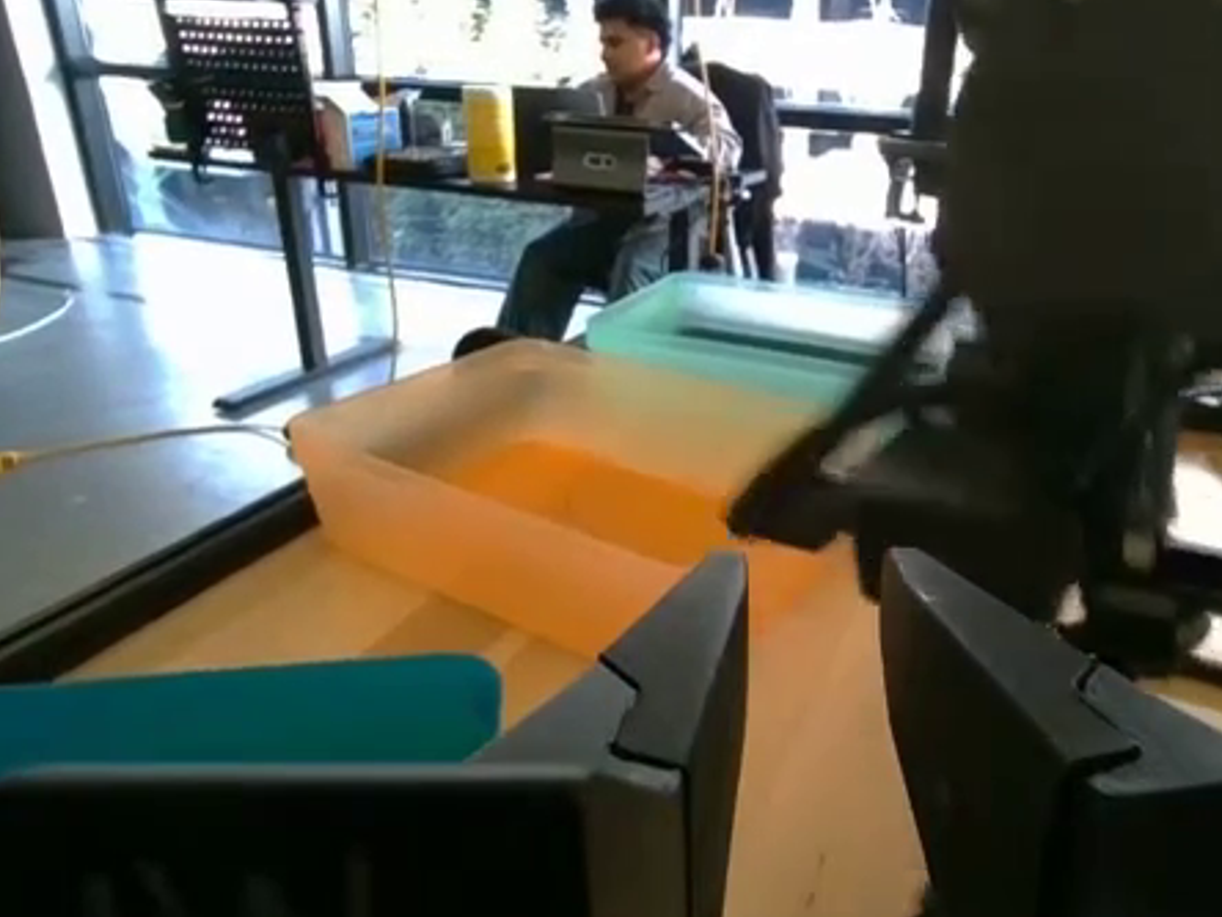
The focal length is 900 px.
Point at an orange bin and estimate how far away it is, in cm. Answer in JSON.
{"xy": [527, 477], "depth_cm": 55.8}
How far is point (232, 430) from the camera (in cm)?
268.6
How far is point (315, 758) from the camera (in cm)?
29.2
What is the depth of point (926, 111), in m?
1.184
